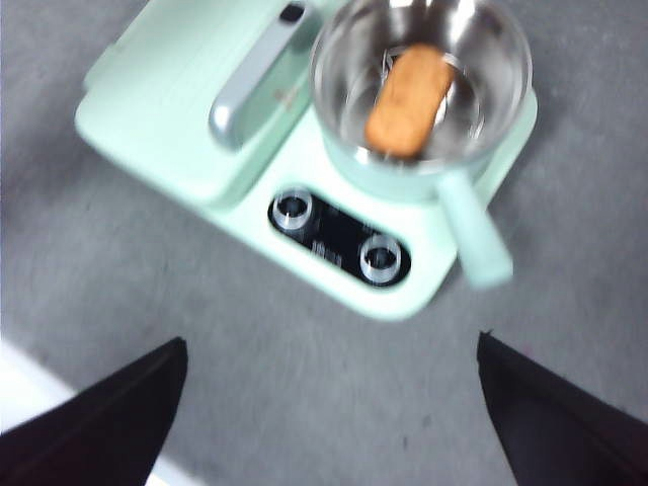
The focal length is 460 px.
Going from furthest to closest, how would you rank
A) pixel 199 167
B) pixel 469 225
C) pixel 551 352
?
1. pixel 551 352
2. pixel 199 167
3. pixel 469 225

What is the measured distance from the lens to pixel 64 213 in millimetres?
473

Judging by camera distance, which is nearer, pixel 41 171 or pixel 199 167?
pixel 199 167

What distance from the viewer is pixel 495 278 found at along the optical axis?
310mm

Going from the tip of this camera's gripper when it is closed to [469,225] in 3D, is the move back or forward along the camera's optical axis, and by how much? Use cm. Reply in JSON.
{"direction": "forward", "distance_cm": 19.5}

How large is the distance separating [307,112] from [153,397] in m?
0.350

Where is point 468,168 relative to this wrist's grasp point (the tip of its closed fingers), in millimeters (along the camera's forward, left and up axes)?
(201, -95, 81)

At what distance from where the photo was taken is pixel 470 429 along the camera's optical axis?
0.396m

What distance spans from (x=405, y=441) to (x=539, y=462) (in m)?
0.333

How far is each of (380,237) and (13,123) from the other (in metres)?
0.430

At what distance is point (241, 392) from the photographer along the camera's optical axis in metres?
0.418

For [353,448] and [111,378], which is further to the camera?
[353,448]

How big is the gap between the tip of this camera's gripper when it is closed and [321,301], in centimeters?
31.0

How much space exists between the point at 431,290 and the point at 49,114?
1.471 ft

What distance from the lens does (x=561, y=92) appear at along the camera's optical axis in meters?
0.463

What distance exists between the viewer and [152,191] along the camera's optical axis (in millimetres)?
471

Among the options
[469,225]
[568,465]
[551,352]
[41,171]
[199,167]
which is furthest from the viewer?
[41,171]

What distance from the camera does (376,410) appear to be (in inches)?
15.97

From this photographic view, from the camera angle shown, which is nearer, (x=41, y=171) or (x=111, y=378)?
(x=111, y=378)

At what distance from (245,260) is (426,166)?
21.4cm

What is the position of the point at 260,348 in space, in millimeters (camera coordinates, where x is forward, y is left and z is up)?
(426, 67, -100)

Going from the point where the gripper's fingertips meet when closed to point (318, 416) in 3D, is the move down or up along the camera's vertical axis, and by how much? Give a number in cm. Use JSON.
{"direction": "down", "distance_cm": 12.7}

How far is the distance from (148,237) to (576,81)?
0.460 metres

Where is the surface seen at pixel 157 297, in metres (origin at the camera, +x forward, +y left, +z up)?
(0.444, 0.170, -0.054)

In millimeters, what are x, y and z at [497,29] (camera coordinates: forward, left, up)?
(326, -117, 151)

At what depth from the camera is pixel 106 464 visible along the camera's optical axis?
0.284 feet

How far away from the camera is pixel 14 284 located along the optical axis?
1.505ft
